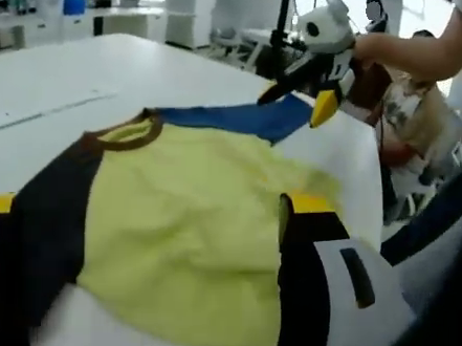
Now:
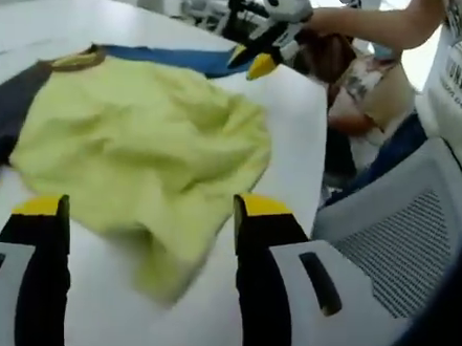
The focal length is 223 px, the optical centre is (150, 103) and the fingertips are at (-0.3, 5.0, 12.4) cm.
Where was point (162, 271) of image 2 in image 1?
out of view
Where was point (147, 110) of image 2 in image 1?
[222, 203]
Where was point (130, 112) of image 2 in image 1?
[204, 208]
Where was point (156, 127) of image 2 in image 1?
[237, 227]
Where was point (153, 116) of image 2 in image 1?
[231, 212]
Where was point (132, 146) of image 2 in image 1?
[219, 261]
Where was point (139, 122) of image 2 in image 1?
[217, 221]
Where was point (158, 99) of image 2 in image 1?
[231, 185]
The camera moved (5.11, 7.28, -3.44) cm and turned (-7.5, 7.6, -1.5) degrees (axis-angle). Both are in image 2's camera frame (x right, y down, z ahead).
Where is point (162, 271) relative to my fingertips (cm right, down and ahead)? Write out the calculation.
In image 1: out of view, so can't triangulate
Depth ≈ 12.4 cm
Right of the camera ≈ 0.8 cm
Down from the camera ≈ 11.8 cm
From the fingertips = (right, down, depth) − fingertips = (0.8, 11.8, 12.4) − (-0.3, 5.0, 12.4) = (1.1, 6.8, 0.0) cm
Between the fingers? no
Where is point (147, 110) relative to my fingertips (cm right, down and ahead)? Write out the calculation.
In image 1: (222, 203)
Lens distortion: too large to triangulate
Depth ≈ 25.4 cm
Right of the camera = (x − centre x) × depth / focal length = (147 − 150) × 25.4 / 223 = -0.3 cm
Down from the camera = (y − centre y) × depth / focal length = (110 − 103) × 25.4 / 223 = 0.8 cm
From the fingertips = (right, down, depth) − fingertips = (-0.3, 0.8, 25.4) − (-0.3, 5.0, 12.4) = (0.0, -4.2, 13.0) cm
Between the fingers? no
